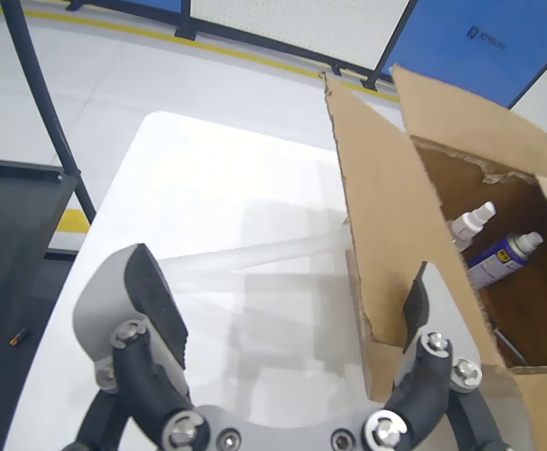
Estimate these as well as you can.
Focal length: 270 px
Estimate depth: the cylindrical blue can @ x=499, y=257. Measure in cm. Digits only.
33.4
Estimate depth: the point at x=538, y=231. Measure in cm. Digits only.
34.4
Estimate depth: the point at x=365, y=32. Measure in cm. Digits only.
206.9
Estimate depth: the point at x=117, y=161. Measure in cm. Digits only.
120.0
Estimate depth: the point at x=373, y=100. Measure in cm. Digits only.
220.7
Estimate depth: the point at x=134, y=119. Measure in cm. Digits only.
138.7
